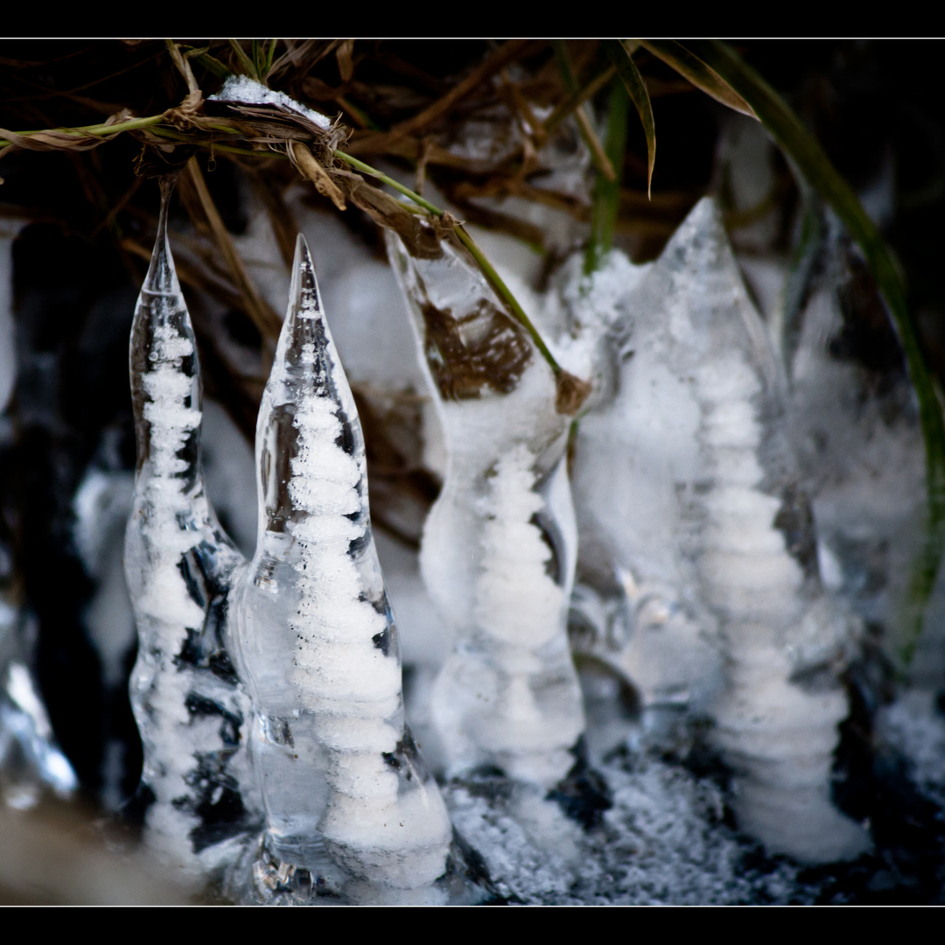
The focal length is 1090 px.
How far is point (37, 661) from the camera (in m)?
0.200
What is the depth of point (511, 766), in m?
0.190
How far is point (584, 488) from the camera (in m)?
0.200
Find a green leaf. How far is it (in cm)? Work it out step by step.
Location: (886, 283)
Edges: (721, 43), (913, 647)
Size in pixels = √((913 − 721)² + (647 − 43)²) = 634 px
True size ≈ 11.5 cm
Depth = focal length × true size / size in pixels = 1090 × 11.5 / 634 = 19.8 cm
